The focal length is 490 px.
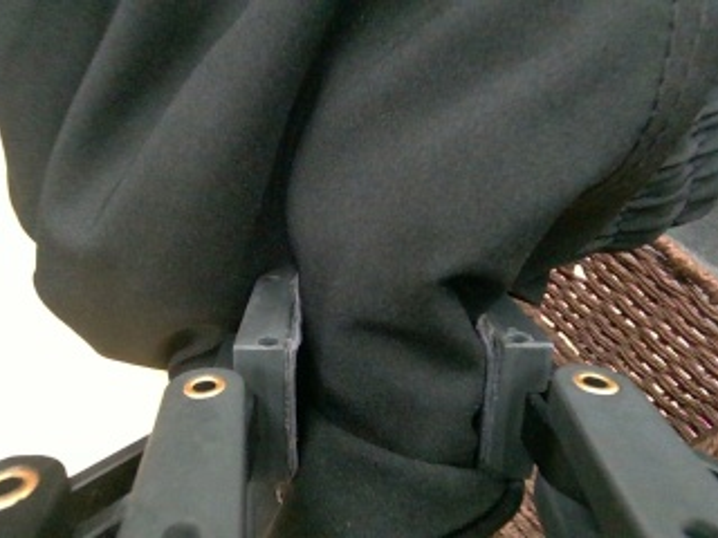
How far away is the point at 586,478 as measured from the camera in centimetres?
5.9

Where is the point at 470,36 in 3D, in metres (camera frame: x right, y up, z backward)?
(0.015, 0.031, -0.067)

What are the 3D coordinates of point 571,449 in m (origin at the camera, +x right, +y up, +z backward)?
(0.027, -0.023, -0.063)

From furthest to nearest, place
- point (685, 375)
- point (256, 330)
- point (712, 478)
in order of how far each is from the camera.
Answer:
1. point (685, 375)
2. point (256, 330)
3. point (712, 478)

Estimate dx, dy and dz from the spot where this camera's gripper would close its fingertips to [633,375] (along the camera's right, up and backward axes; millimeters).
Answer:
(189, -68, -238)

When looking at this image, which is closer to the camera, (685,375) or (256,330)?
(256,330)

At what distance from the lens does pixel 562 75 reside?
66 millimetres

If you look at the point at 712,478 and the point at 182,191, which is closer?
the point at 712,478

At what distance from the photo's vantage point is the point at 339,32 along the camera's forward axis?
73mm

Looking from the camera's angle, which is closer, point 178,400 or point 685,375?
point 178,400

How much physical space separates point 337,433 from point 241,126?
0.05 meters

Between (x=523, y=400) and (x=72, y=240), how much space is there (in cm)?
8.2

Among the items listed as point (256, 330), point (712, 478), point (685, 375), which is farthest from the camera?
point (685, 375)

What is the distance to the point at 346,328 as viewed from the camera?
0.08m

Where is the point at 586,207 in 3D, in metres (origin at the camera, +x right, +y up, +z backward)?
(0.037, 0.010, -0.081)

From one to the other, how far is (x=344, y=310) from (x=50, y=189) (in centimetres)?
5.9

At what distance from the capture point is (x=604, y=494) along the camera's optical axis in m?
0.06

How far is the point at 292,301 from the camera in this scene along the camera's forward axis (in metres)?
0.08

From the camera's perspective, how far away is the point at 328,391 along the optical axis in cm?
8.1

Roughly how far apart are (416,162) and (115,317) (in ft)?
0.21

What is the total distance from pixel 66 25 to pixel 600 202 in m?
0.10

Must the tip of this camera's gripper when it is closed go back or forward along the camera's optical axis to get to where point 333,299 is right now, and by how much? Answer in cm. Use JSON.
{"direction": "back", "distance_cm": 3.5}

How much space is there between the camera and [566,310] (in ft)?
1.25

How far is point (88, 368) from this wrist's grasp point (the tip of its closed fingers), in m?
0.27

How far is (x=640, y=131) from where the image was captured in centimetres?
6.9

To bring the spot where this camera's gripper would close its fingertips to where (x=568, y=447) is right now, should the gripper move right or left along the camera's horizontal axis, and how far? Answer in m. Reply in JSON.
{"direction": "right", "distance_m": 0.025}

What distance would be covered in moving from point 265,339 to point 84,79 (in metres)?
0.06
